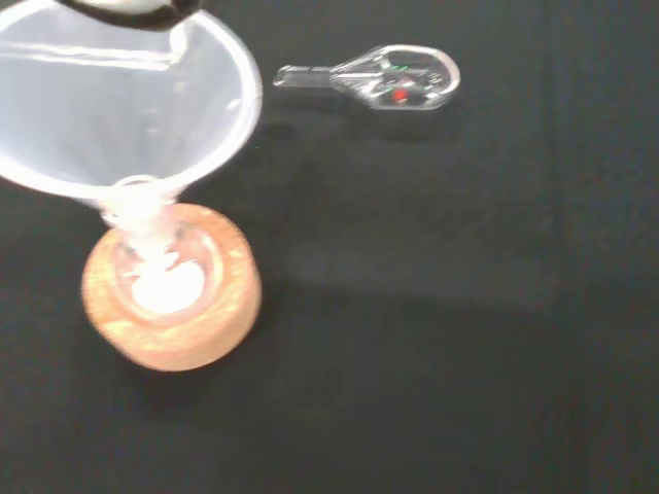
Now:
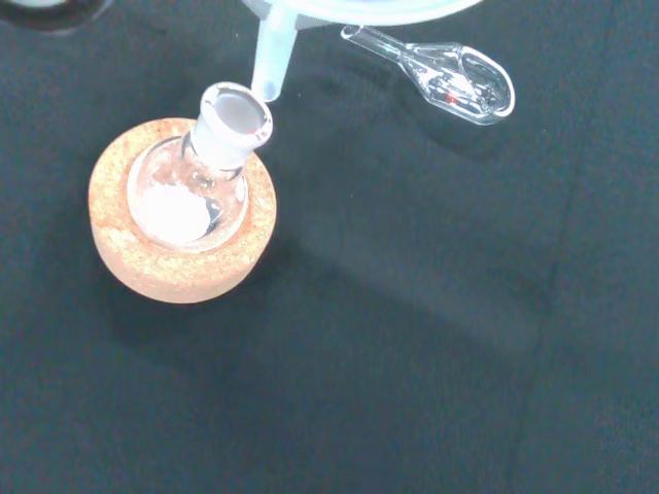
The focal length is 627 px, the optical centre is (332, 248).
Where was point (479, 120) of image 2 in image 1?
[430, 105]
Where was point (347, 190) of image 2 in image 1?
[324, 215]
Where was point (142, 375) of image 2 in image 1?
[181, 442]
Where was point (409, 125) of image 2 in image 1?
[365, 136]
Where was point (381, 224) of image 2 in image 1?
[365, 234]
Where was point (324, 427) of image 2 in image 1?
[364, 438]
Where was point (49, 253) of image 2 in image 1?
[77, 363]
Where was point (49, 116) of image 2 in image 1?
[50, 250]
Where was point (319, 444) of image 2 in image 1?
[363, 455]
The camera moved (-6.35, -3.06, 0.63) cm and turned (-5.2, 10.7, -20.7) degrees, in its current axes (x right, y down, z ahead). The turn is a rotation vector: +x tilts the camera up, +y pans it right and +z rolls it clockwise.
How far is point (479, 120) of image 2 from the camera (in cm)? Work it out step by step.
In image 1: (430, 105)
Lens distortion: small
Corrected for the turn = (430, 105) rotated by (5.2, -10.7, 20.7) degrees = (370, 72)
Disparity in x = 370 − 479 = -109 px
Pixels from centre = 370 − 332 = 38 px
Depth = (focal length × move right − pixels from centre × move ahead) ÷ disparity = (627 × (-6.35) − 38 × 0.63) ÷ (-109) = (-3981.45 − 23.94) ÷ (-109) = -4005.39 ÷ (-109) = 36.7 cm
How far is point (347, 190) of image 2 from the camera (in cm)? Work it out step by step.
In image 1: (324, 215)
Lens distortion: small
Corrected for the turn = (324, 215) rotated by (5.2, -10.7, 20.7) degrees = (230, 135)
Disparity in x = 230 − 347 = -117 px
Pixels from centre = 230 − 332 = -102 px
Depth = (focal length × move right − pixels from centre × move ahead) ÷ disparity = (627 × (-6.35) − (-102) × 0.63) ÷ (-117) = (-3981.45 − (-64.26)) ÷ (-117) = -3917.19 ÷ (-117) = 33.5 cm
